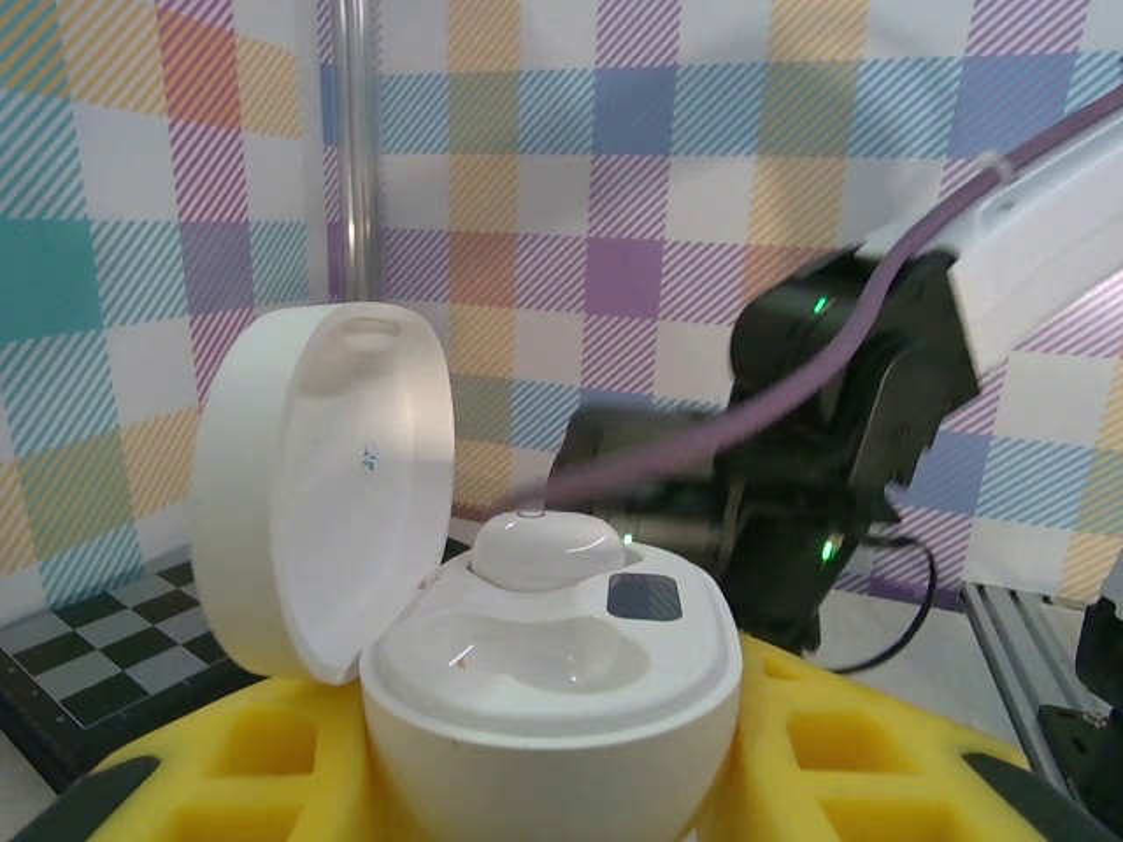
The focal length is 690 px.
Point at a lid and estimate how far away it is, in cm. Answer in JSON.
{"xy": [321, 483], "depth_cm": 7.6}
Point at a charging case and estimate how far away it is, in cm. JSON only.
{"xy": [564, 711], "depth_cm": 5.6}
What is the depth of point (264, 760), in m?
0.07
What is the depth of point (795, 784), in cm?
5.7
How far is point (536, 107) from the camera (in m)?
0.77
